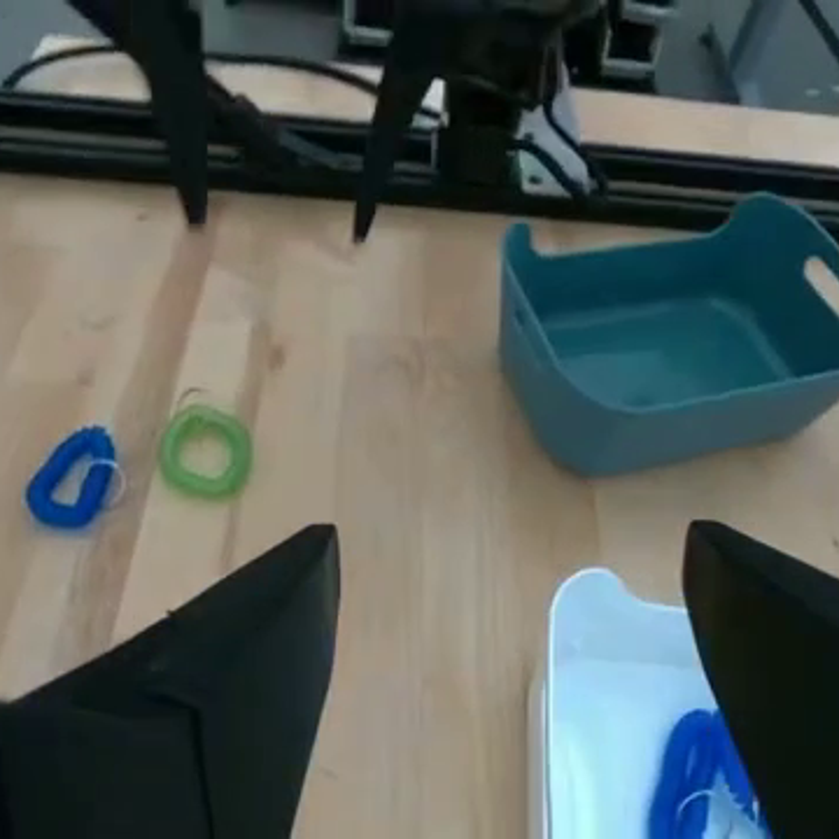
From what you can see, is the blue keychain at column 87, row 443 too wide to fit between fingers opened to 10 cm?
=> no
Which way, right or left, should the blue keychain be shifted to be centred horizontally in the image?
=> right
